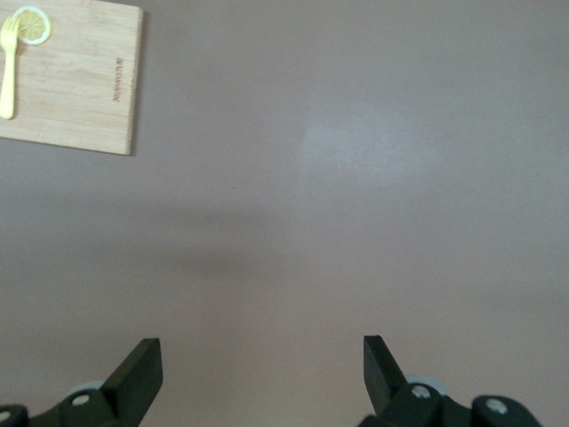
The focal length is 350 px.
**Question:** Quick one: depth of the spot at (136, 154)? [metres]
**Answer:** 0.597 m

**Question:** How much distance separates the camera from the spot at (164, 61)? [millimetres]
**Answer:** 578 mm

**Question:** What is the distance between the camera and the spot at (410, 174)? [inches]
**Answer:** 23.7 in

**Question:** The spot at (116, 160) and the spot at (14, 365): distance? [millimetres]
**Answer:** 436 mm

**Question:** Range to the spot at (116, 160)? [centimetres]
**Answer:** 59.8 cm

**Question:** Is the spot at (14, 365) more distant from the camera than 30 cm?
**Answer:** yes

